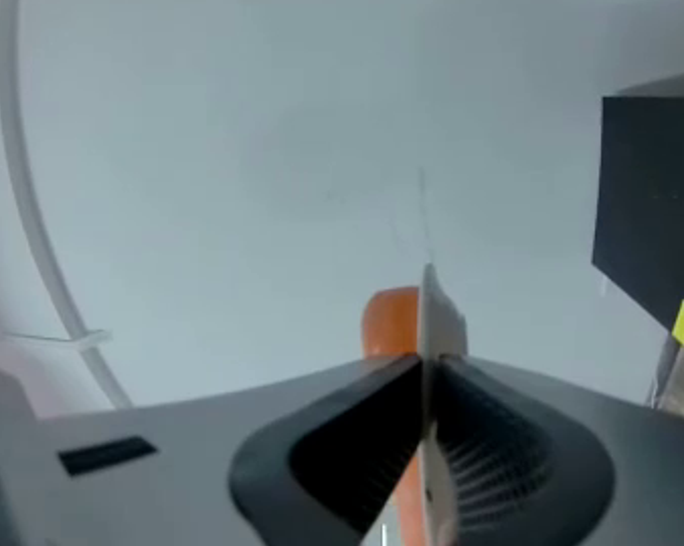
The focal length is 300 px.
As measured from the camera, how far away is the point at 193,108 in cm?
60.5

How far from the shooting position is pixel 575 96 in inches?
16.90

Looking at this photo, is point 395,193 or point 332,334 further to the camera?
point 332,334

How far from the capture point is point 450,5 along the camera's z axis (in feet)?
1.336

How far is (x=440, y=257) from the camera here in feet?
2.188

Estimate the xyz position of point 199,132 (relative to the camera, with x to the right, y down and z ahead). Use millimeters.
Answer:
(-325, -285, 628)

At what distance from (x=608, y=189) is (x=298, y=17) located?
746 millimetres

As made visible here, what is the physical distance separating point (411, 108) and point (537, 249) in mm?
437

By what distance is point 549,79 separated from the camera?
429 mm

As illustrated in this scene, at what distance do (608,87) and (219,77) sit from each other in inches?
33.16

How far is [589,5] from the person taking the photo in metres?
0.324

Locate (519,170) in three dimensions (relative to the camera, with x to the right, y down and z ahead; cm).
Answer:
(36.4, -20.5, 53.7)

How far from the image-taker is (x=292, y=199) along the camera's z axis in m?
0.661

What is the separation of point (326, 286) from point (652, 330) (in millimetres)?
1024

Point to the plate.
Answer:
[428, 334]

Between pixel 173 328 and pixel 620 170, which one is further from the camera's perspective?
pixel 173 328

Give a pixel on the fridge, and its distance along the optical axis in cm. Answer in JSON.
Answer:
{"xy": [670, 211], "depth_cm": 30.3}

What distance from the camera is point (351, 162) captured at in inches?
23.60

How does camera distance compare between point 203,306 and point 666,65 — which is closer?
point 666,65
